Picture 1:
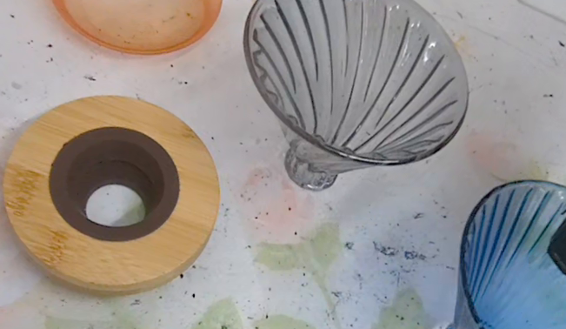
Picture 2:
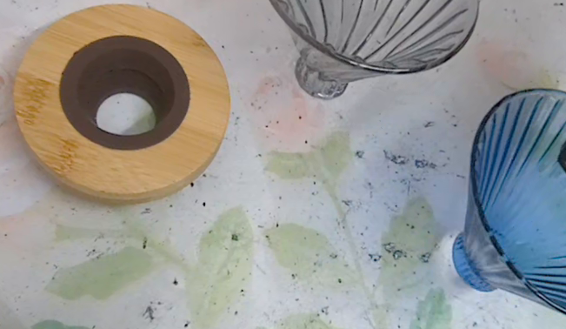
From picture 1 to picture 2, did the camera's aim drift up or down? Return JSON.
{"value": "down"}
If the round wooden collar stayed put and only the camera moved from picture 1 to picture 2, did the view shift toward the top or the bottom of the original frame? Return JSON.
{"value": "the bottom"}
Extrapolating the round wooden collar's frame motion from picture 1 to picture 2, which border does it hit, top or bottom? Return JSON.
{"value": "top"}
